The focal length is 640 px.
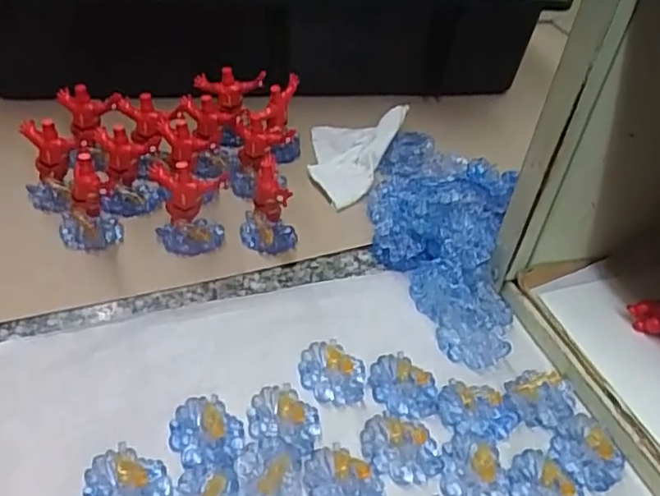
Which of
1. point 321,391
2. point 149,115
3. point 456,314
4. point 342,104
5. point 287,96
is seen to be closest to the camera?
point 321,391

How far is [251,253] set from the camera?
0.375 meters

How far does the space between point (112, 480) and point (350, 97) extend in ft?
1.093

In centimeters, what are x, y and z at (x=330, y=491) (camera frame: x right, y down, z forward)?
(0.0, 10.4, 27.3)

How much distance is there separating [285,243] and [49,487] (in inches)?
6.84

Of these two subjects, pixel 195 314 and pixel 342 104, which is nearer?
pixel 195 314

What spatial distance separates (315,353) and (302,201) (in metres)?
0.120

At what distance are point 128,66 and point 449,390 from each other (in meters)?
0.346

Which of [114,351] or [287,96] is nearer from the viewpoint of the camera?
[114,351]

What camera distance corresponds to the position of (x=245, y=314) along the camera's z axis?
0.340 metres

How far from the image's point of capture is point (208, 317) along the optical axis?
1.107 ft

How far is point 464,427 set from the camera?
30.4 centimetres

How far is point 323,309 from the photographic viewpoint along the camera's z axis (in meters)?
0.350

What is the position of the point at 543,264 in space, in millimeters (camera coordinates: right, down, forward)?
(119, 9, 356)

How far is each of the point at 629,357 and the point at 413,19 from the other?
25.7cm

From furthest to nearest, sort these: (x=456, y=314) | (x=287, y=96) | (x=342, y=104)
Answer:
(x=342, y=104), (x=287, y=96), (x=456, y=314)

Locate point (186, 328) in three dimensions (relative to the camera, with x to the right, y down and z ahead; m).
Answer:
(-0.074, 0.041, 0.331)

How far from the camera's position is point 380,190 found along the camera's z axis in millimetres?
407

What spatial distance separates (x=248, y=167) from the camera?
41.2 centimetres

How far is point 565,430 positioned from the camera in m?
0.308

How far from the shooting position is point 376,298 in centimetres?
35.7

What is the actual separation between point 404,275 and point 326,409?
97 mm

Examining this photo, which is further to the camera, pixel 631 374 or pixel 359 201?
pixel 359 201
